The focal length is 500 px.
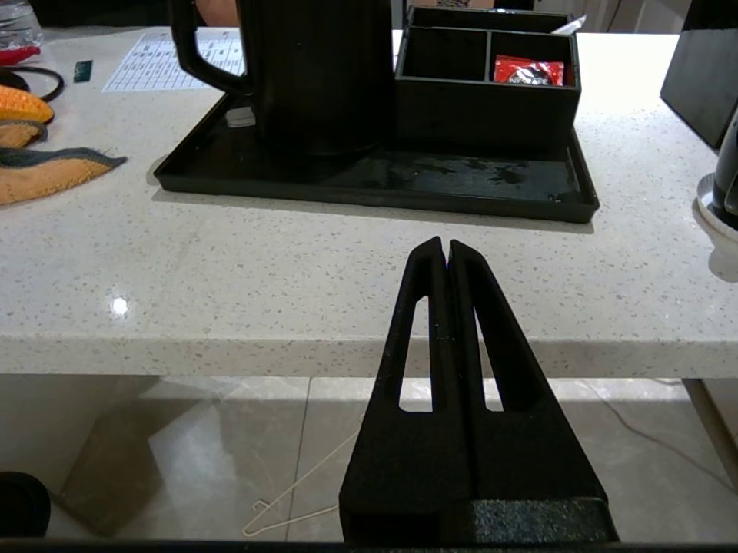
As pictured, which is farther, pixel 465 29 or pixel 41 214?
pixel 465 29

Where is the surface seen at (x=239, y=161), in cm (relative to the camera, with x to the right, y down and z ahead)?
(-11.6, -10.4, 46.4)

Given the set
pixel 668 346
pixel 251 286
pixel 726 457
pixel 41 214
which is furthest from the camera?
pixel 726 457

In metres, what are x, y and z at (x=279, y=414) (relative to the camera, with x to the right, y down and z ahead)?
(-0.217, 0.342, 1.246)

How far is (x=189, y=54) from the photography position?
0.428m

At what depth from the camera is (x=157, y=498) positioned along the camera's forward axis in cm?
112.8

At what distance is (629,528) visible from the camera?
100.4 cm

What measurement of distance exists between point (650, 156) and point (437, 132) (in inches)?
8.14

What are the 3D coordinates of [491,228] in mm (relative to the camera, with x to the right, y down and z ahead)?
(97, -37, 387)

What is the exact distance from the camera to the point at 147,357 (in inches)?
13.08

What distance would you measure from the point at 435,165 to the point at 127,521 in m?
1.072

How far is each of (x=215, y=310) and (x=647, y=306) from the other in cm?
28.5

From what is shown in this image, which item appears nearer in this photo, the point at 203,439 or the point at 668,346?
the point at 668,346

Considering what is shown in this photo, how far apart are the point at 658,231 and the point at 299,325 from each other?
0.926 feet

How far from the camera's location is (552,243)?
0.370 metres

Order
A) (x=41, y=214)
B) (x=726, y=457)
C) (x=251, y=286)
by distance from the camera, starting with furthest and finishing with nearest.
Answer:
(x=726, y=457) > (x=41, y=214) > (x=251, y=286)

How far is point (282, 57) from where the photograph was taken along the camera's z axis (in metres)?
0.415

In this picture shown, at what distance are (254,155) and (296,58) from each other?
3.86 inches

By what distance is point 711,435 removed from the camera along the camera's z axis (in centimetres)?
112.7

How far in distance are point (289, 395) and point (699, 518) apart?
97.3cm

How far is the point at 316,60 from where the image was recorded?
1.357 feet

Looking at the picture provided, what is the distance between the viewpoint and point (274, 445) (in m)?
1.194
